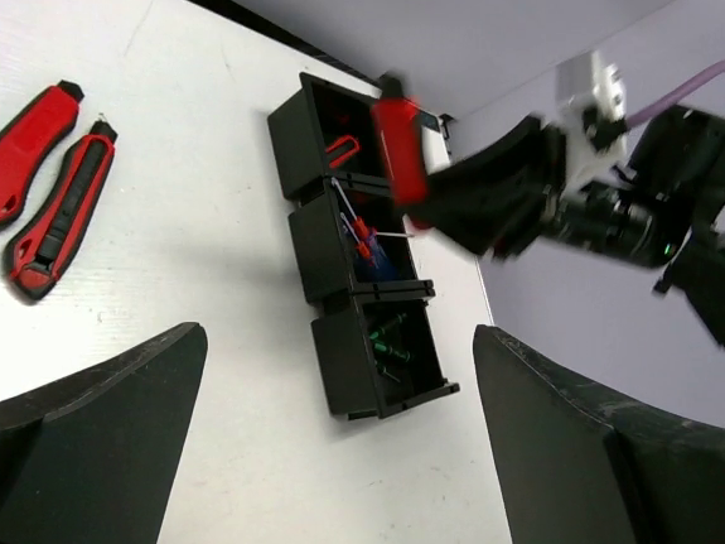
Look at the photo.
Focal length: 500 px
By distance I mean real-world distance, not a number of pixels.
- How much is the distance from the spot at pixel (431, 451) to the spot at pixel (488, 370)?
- 0.520 metres
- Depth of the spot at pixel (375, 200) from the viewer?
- 0.567 metres
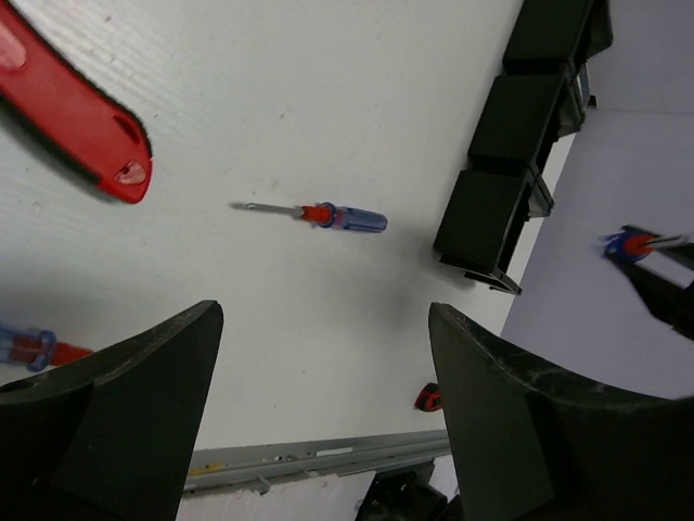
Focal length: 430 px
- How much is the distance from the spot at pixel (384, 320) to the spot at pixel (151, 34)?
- 0.342 metres
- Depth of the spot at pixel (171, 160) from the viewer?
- 0.239 metres
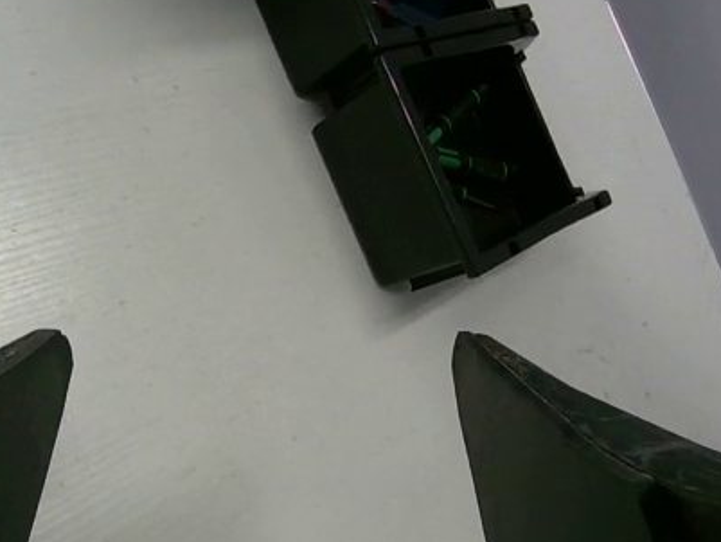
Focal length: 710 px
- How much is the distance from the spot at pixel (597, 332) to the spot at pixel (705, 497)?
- 0.493 metres
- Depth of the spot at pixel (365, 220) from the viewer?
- 0.401 metres
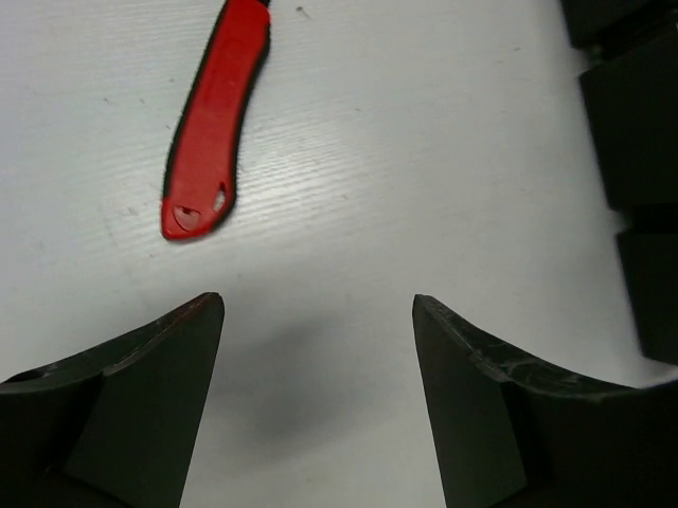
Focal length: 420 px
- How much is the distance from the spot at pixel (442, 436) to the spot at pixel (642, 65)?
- 0.271 metres
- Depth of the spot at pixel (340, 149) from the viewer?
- 0.260 metres
